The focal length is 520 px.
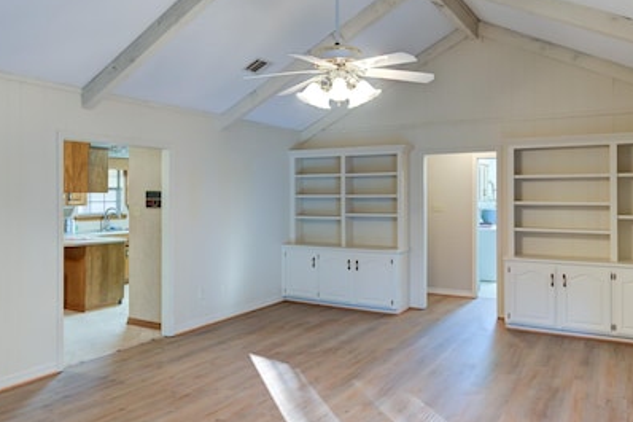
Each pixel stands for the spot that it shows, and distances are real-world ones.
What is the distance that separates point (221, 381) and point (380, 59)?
9.48 feet

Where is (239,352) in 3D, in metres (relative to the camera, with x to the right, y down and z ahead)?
(-0.77, 1.39, 5.22)

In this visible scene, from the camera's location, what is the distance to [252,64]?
5.56 meters

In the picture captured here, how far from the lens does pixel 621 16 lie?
3.97 meters

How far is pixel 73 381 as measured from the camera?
14.5 feet

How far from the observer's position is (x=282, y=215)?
762 centimetres

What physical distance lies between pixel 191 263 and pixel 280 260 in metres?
1.79

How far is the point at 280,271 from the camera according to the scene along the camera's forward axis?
7.59 m

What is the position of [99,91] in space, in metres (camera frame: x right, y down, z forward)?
(-1.97, -1.08, 4.67)

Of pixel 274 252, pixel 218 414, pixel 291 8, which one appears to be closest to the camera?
pixel 218 414

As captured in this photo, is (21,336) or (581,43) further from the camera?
(581,43)

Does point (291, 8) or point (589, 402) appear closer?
point (589, 402)

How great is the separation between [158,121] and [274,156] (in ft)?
7.07

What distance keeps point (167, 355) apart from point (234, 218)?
210 centimetres

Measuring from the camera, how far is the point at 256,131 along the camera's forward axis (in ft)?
23.2

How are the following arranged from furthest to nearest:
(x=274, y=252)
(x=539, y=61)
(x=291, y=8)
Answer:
(x=274, y=252), (x=539, y=61), (x=291, y=8)

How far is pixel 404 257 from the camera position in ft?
23.0

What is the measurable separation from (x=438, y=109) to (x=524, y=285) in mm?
2473

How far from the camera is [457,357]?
508cm

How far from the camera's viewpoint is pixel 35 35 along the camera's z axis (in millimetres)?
3877

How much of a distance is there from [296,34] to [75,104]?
7.48 ft

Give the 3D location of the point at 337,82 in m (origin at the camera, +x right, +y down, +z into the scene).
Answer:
(0.14, -0.85, 3.43)

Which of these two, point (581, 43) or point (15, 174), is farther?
point (581, 43)
